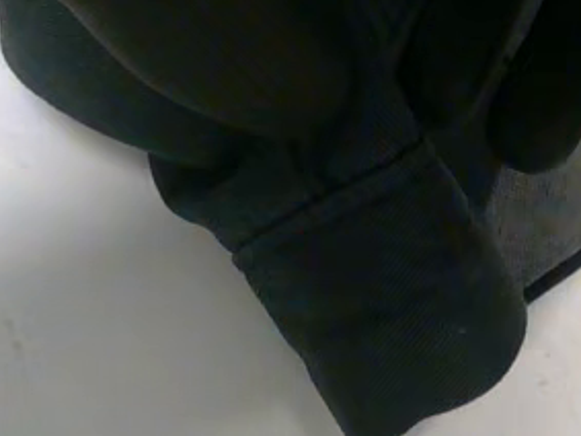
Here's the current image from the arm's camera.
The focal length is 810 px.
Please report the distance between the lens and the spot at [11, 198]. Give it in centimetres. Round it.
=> The range from the camera to the spot at [11, 198] is 15 centimetres.
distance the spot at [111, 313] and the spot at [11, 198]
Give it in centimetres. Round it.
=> A string stretched from the spot at [111, 313] to the spot at [11, 198] would measure 3 centimetres.
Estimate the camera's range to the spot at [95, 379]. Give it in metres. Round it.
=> The depth of the spot at [95, 379] is 0.14 metres.
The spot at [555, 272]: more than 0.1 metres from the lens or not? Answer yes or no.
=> yes
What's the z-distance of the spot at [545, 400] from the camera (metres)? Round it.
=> In camera coordinates, the spot at [545, 400] has a depth of 0.17 metres.
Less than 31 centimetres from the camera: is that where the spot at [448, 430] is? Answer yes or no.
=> yes
